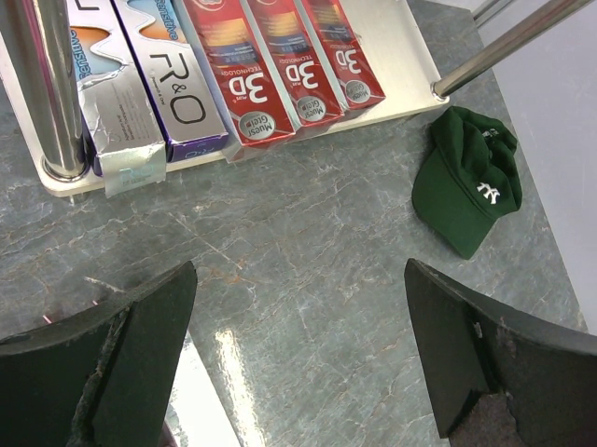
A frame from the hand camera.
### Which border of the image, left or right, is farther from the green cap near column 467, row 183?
left

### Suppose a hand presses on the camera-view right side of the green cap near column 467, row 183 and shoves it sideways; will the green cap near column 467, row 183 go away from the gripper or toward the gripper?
toward the gripper

